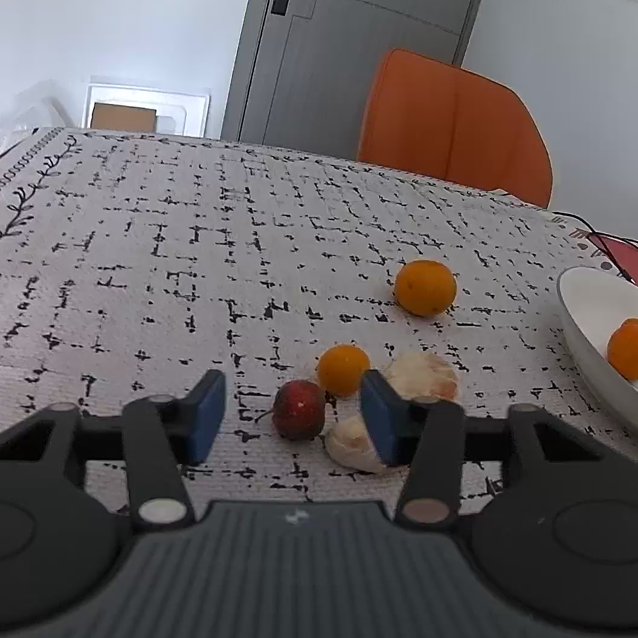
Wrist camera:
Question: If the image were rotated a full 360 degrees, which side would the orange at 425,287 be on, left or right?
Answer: Right.

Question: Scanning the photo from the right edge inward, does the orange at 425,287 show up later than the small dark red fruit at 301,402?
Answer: No.

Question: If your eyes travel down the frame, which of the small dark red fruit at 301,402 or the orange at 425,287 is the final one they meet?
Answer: The small dark red fruit.

